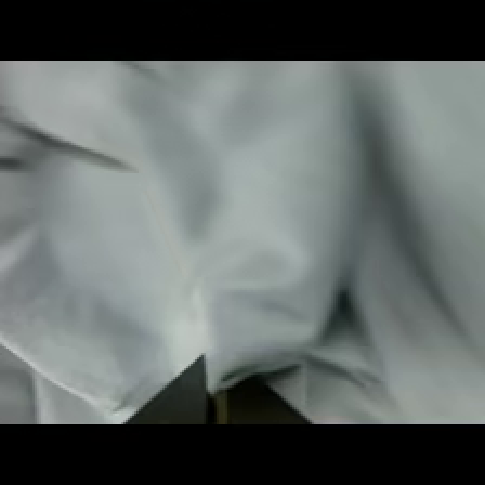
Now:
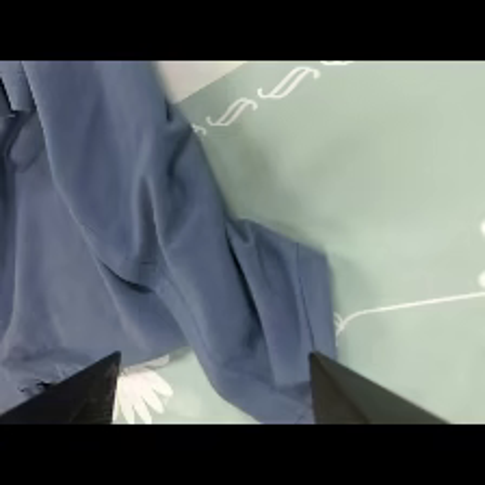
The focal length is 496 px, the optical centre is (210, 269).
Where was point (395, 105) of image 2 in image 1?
out of view
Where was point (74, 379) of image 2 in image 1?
on the gripper
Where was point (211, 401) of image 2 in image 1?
out of view
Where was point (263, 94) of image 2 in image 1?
out of view
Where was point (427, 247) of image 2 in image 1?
out of view
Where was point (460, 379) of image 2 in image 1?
out of view
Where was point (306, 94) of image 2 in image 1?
out of view
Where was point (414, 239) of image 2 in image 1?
out of view
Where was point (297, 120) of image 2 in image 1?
out of view
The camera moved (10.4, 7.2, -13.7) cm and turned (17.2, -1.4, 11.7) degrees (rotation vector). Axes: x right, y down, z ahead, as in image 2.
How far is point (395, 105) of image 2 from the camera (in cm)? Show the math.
Match in image 1: out of view, so can't triangulate
Depth ≈ 21.7 cm
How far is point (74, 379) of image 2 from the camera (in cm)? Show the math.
Match in image 1: it moves with the camera, so can't triangulate
Depth ≈ 16.4 cm
